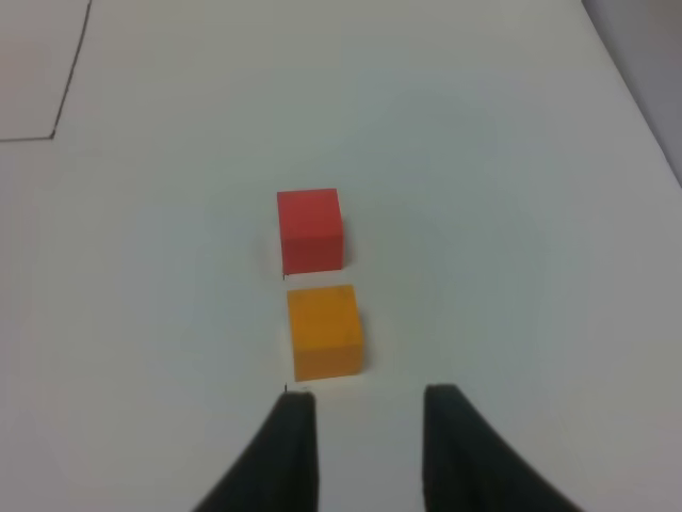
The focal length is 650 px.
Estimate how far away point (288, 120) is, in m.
0.529
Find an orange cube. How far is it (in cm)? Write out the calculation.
Pixel: (325, 330)
Edge pixels: (323, 287), (331, 377)
Span in the image = sqrt((331 - 323)**2 + (377 - 287)**2) = 90 px
Physical span ~ 5.2 cm
Depth = focal length * physical span / span in the image = 650 * 5.2 / 90 = 37.6 cm
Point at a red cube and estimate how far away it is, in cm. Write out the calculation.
Pixel: (311, 226)
Edge pixels: (308, 190), (315, 271)
Span in the image = sqrt((315 - 308)**2 + (271 - 190)**2) = 81 px
Physical span ~ 5.3 cm
Depth = focal length * physical span / span in the image = 650 * 5.3 / 81 = 42.5 cm
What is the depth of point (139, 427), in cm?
36.0
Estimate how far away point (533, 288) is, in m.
0.435
